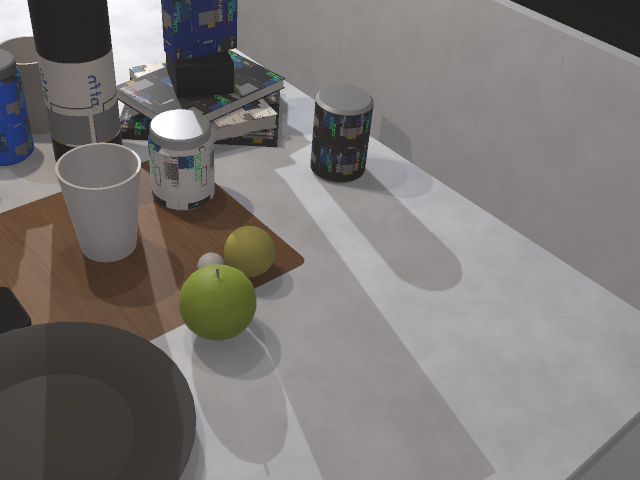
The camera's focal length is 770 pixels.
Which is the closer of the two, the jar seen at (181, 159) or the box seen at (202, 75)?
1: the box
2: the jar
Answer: 2
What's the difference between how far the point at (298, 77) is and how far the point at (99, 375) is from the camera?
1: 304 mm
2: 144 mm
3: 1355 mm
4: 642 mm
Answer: 4
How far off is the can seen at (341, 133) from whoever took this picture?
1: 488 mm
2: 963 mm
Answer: 2
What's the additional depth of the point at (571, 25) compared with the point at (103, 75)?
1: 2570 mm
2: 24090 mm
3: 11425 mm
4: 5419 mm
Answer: 1
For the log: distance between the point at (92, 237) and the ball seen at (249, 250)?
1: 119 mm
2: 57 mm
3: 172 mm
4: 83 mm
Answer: 3
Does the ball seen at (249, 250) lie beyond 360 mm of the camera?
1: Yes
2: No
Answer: 1
